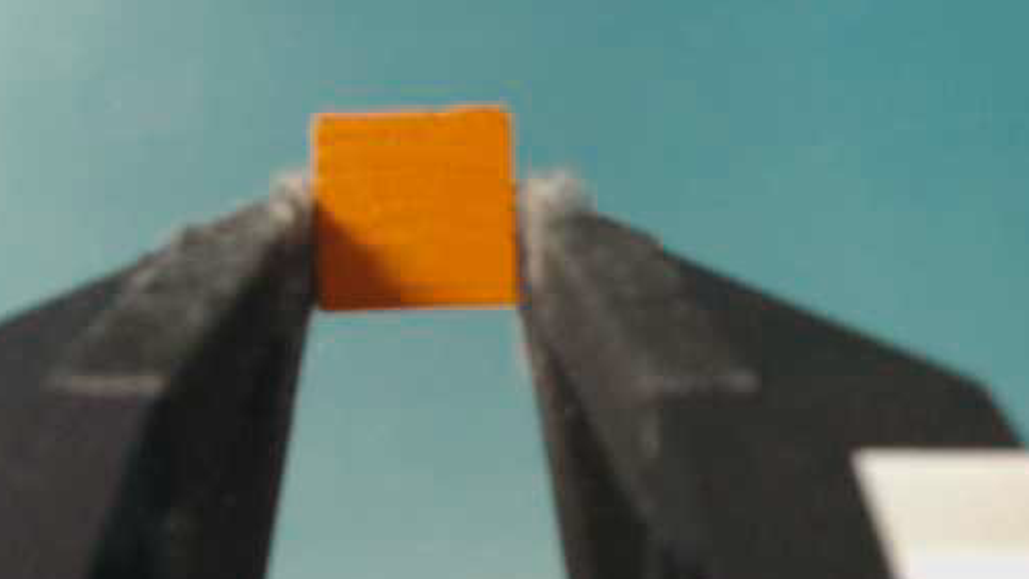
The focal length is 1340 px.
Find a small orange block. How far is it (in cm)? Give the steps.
Location: (413, 185)
Edges: (316, 212), (511, 204)
Size in the image = √((511 − 316)² + (212 − 204)²) = 195 px
Actual size ≈ 2.3 cm
Distance = focal length × actual size ÷ size in the image = 1340 × 2.3 ÷ 195 = 15.8 cm
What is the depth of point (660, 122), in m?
0.368
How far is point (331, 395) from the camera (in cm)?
35.9
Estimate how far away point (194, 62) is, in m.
0.370
